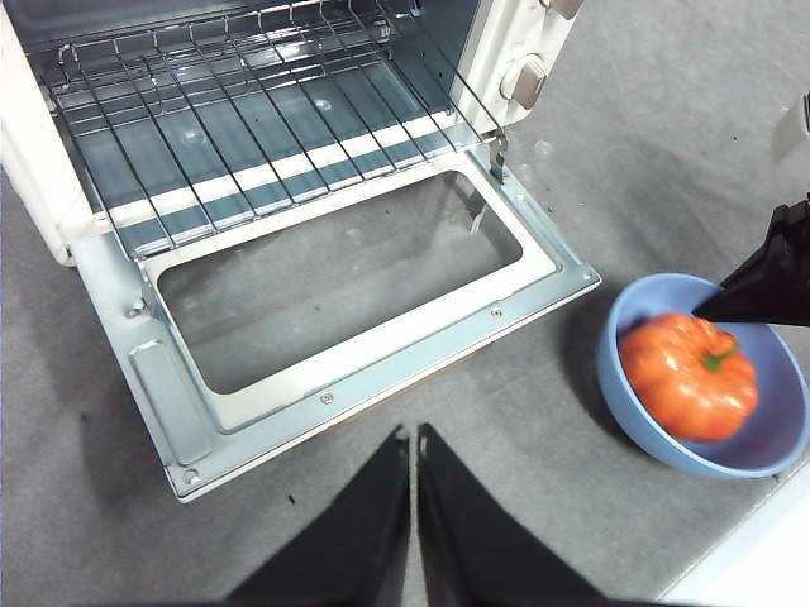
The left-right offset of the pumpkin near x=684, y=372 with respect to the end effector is 167 mm to the right.
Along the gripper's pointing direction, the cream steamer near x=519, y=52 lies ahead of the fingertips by 341 mm.
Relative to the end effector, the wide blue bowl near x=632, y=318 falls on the right.
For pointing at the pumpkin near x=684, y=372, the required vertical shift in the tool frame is down.
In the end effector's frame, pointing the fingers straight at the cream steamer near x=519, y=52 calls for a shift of 73 mm to the right and 95 mm up.
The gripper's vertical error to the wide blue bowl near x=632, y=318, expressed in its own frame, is 82 mm down.
